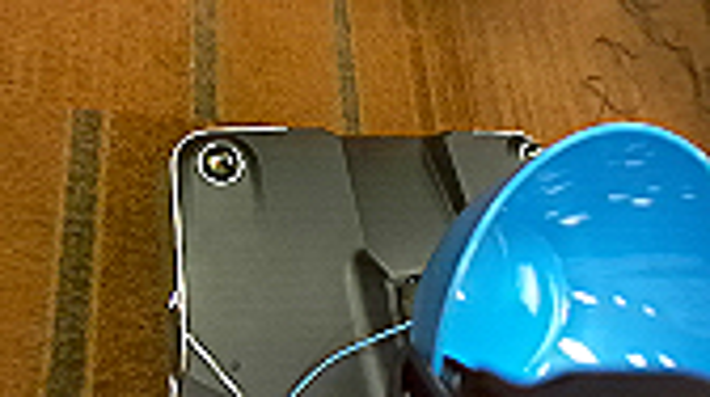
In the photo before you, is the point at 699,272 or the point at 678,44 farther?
the point at 678,44

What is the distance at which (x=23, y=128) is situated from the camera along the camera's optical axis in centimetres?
64.3

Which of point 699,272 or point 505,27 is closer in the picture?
point 699,272

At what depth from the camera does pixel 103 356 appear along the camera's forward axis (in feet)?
1.999

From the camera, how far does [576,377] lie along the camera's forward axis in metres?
0.106

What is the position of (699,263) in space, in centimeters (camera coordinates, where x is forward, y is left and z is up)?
(16.9, -15.2, -2.9)

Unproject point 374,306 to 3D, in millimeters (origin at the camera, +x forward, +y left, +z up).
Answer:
(476, -23, -135)

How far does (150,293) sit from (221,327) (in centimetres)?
29.4

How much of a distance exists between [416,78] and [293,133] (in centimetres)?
63.2

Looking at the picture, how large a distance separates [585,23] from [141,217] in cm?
169.3

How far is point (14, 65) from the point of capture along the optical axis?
66.1cm

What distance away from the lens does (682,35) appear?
1.822 metres

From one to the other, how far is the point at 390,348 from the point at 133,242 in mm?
481

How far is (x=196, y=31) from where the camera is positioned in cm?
81.4

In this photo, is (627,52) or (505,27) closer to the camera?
(505,27)

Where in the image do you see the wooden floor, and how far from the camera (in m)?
[107,73], 0.718 m

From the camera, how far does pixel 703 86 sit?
1.802 m

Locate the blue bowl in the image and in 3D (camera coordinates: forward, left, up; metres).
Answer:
[593, 263], at (0.185, -0.115, -0.032)

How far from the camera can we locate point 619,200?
0.168 m
